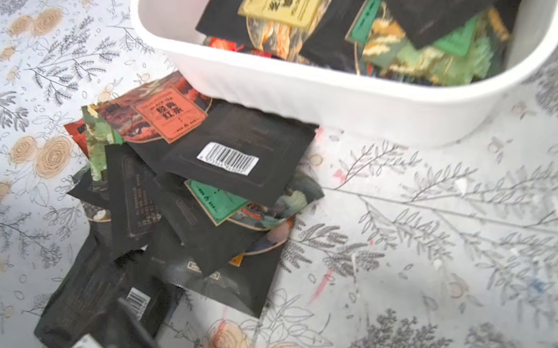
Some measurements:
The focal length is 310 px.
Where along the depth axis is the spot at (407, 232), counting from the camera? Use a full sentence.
Looking through the camera, the spot at (407, 232) is about 18.0 centimetres away.

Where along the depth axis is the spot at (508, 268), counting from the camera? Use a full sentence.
Looking through the camera, the spot at (508, 268) is about 16.1 centimetres away.

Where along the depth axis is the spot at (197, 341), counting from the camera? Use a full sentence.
Looking through the camera, the spot at (197, 341) is about 18.2 centimetres away.

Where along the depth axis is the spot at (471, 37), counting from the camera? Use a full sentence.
Looking through the camera, the spot at (471, 37) is about 18.6 centimetres away.

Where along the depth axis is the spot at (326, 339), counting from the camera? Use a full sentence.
Looking through the camera, the spot at (326, 339) is about 16.6 centimetres away.

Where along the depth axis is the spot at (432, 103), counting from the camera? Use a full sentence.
Looking through the camera, the spot at (432, 103) is about 14.0 centimetres away.

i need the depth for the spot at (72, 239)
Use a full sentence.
From the look of it, the spot at (72, 239) is 23.6 centimetres from the camera.

